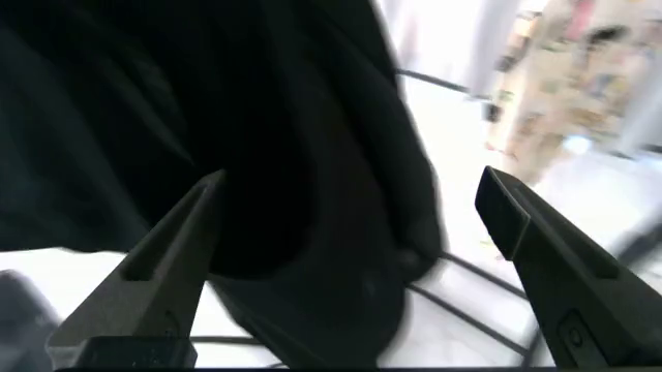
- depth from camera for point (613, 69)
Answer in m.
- 0.359 metres.
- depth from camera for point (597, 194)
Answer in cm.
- 105.8 centimetres.
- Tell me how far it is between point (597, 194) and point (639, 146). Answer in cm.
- 20.3 centimetres.
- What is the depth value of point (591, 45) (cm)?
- 33.3 centimetres.
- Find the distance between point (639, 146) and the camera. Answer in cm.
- 104.8 centimetres.
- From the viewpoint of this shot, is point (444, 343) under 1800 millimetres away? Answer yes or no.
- Yes.
